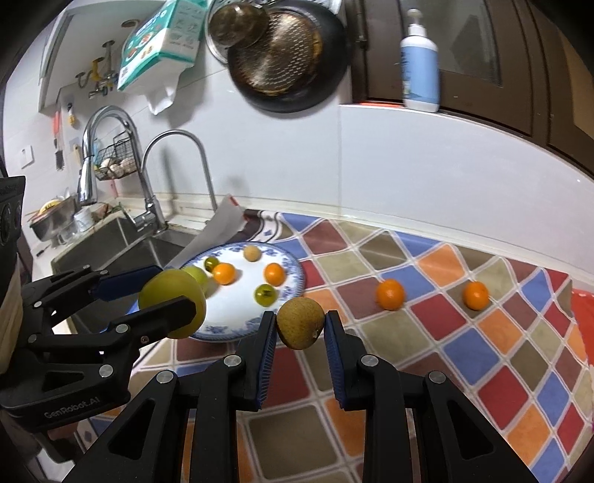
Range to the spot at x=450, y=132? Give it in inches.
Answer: 10.1
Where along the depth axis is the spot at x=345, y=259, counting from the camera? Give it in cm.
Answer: 38.3
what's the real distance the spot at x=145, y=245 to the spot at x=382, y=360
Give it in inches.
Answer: 25.7
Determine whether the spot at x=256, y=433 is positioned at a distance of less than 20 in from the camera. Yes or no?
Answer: yes
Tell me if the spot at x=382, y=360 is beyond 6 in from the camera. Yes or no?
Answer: no
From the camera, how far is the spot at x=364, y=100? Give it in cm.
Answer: 34.0
